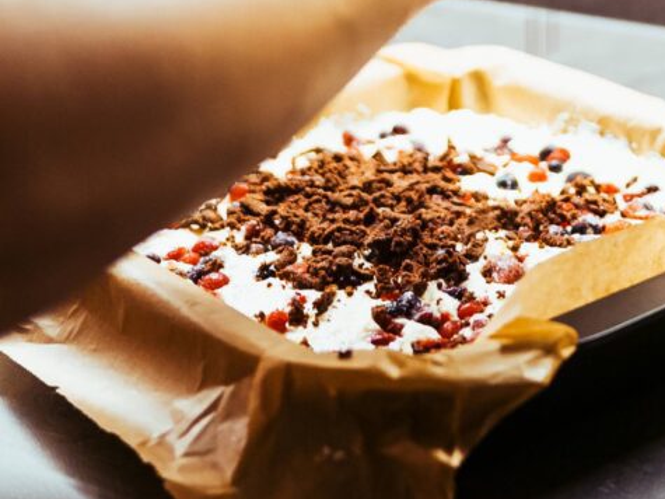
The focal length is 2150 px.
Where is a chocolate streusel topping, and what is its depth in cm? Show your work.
Pixel: (398, 220)
Edges: (182, 224), (612, 212)
Size in the image = √((612 - 182)² + (224 - 212)²) = 430 px
Actual size ≈ 19.5 cm
Depth = focal length · actual size / size in the image = 2150 · 19.5 / 430 = 97.5 cm
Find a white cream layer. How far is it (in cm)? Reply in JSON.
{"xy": [462, 143], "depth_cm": 109.0}
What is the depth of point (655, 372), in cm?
87.0
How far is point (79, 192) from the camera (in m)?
0.62
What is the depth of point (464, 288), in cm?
91.2
